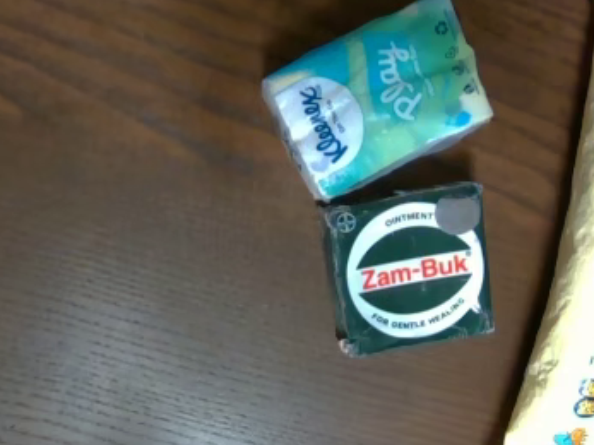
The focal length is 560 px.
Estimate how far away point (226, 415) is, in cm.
26.0
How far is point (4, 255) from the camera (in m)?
0.242
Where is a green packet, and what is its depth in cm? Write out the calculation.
Location: (377, 98)
Edges: (287, 141), (473, 54)
Size in pixels = √((473 − 287)² + (141 − 54)²) = 205 px
Physical size ≈ 7.6 cm
Distance from the camera = focal length × physical size / size in pixels = 560 × 7.6 / 205 = 20.8 cm
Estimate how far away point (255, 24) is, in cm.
22.7
